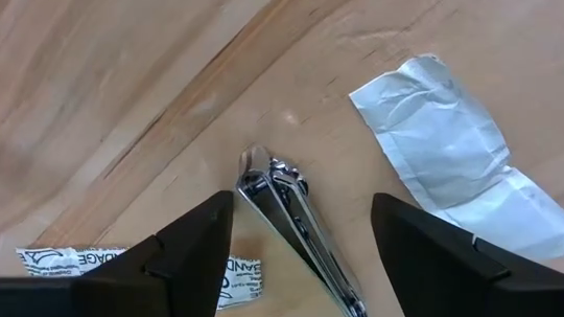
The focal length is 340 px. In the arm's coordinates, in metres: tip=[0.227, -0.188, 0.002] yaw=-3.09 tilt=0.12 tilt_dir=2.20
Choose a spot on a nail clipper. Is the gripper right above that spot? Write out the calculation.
Nail clipper: pixel (299, 235)
Spot straight below the gripper: (300, 208)
Gap right in the image ≈ -0.002 m
Gap up in the image ≈ -0.004 m
Image right, in the arm's axes = (cos(yaw), sin(yaw)) = (cos(-3.09), sin(-3.09)) = (-0.999, -0.052)
Image up, in the arm's axes = (-sin(yaw), cos(yaw)) = (0.052, -0.999)
Move = gap right × image right + gap up × image up = -0.002 × (-0.999, -0.052) + (-0.004) × (0.052, -0.999) = (0.002, 0.004) m
New position = tip + move = (0.227, -0.188) + (0.002, 0.004) = (0.229, -0.184) m
Length of the move = √(0.002² + 0.004²) = 0.004 m
Lined up (within 0.02 m)? 0.004 < 0.02, so yes
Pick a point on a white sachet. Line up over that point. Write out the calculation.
White sachet: pixel (455, 163)
Spot straight below the gripper: (300, 208)
Gap right in the image ≈ 0.042 m
Gap up in the image ≈ 0.020 m
Image right, in the arm's axes = (cos(yaw), sin(yaw)) = (cos(-3.09), sin(-3.09)) = (-0.999, -0.052)
Image up, in the arm's axes = (-sin(yaw), cos(yaw)) = (0.052, -0.999)
Move = gap right × image right + gap up × image up = 0.042 × (-0.999, -0.052) + 0.020 × (0.052, -0.999) = (-0.041, -0.022) m
New position = tip + move = (0.227, -0.188) + (-0.041, -0.022) = (0.186, -0.210) m
Length of the move = √((-0.041)² + (-0.022)²) = 0.047 m
Lined up before the move (within 0.02 m)? 0.047 ≥ 0.02, so no
